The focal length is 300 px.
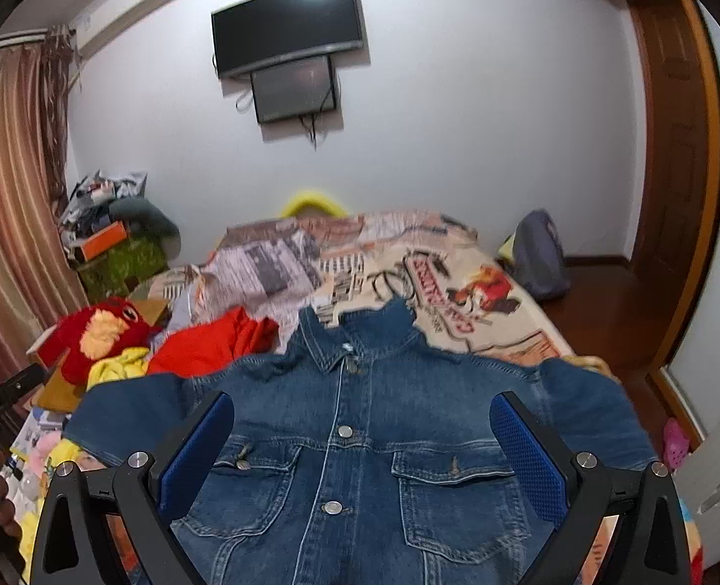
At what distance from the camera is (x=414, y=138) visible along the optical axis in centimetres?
135.7

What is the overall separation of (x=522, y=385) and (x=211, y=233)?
176.0 cm

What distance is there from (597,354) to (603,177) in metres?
1.137

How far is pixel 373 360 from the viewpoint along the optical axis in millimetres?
415

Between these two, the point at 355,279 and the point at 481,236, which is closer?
the point at 355,279

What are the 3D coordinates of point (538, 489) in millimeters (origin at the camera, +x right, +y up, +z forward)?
(53, -57, 63)

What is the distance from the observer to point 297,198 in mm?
1538

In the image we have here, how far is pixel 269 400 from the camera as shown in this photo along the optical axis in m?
0.368

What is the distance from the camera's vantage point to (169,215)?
157.2 centimetres

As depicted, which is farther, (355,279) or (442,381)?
(355,279)

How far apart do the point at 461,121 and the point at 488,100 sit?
0.662 ft

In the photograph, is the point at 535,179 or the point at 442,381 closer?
the point at 442,381

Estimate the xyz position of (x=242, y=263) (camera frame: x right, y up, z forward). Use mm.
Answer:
(-289, 74, 712)

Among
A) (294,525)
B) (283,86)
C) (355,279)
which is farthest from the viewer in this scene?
(283,86)

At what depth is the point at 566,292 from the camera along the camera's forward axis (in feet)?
4.405

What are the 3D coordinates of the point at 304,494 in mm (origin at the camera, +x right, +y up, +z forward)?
(-54, -193, 243)

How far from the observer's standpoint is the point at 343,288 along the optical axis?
26.46 inches

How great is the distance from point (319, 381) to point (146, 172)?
184.7cm

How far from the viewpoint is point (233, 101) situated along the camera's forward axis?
1.259 metres

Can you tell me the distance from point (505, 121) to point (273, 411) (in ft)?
5.347

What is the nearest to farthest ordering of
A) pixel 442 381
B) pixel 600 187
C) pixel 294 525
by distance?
pixel 294 525
pixel 442 381
pixel 600 187

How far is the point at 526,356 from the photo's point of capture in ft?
1.361

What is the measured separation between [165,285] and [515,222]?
1.773 metres
